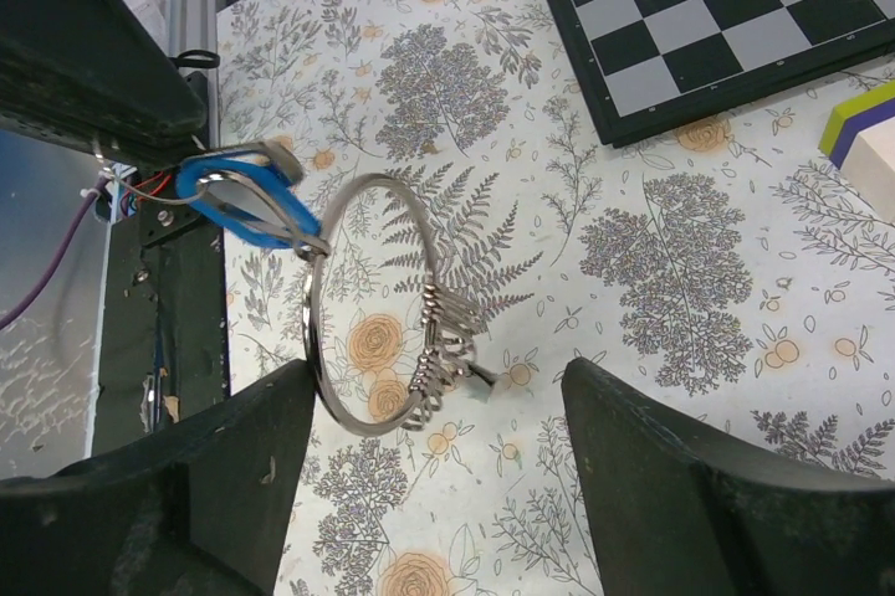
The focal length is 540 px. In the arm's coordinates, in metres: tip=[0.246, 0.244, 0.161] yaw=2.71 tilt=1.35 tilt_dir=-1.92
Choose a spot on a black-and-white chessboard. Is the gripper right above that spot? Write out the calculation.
Black-and-white chessboard: at (674, 58)
Going straight down, the gripper lands at: (546, 464)
Gap right in the picture ≈ 0.106 m
Gap up in the picture ≈ 0.229 m
Picture right, in the arm's axes = (cos(yaw), sin(yaw)) = (cos(2.71), sin(2.71)) = (-0.908, 0.418)
Picture up, in the arm's axes = (-sin(yaw), cos(yaw)) = (-0.418, -0.908)
Move = gap right × picture right + gap up × picture up = 0.106 × (-0.908, 0.418) + 0.229 × (-0.418, -0.908) = (-0.192, -0.164) m
Target = tip + move = (0.246, 0.244) + (-0.192, -0.164) = (0.054, 0.080) m
Distance to move = √((-0.192)² + (-0.164)²) = 0.253 m
Lined up (within 0.02 m)? 0.253 ≥ 0.02, so no
